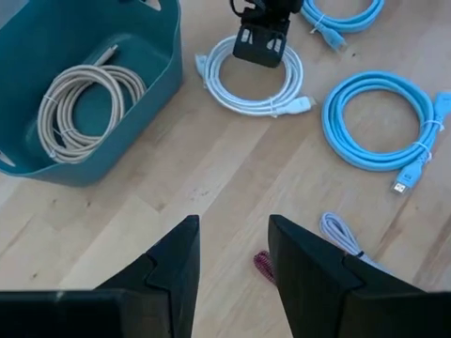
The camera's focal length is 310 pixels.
Q1. teleop check: sideways distance from claw to the plug @ <410, 175>? Answer in cm. Tell me briefly.
A1. Roughly 23.3 cm to the right.

Q2. what's the forward distance to the plug @ <410, 175> from the fingertips along the gripper's axis
Answer in cm. Tell me briefly.
A2. 24.0 cm more.

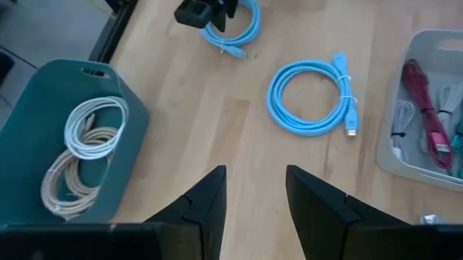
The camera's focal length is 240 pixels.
Q3. teleop check: sideways distance from claw to the white bin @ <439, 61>? Answer in cm. Tell me briefly.
A3. Roughly 29.2 cm to the right.

Q4. what's the forward distance to the white bin from the fingertips along the gripper's axis
Answer in cm. Tell me briefly.
A4. 26.1 cm more.

